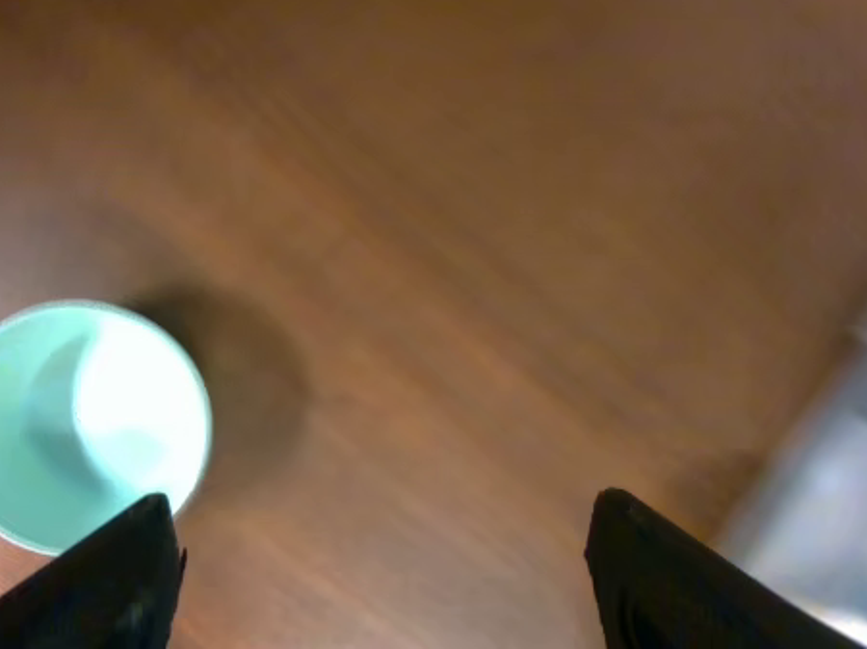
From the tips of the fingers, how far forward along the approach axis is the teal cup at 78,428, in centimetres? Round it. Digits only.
20
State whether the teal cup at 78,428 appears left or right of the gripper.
left
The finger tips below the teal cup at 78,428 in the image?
yes
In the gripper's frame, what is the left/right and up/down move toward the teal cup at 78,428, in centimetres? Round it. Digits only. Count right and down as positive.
(-17, 14)
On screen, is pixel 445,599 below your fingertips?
yes
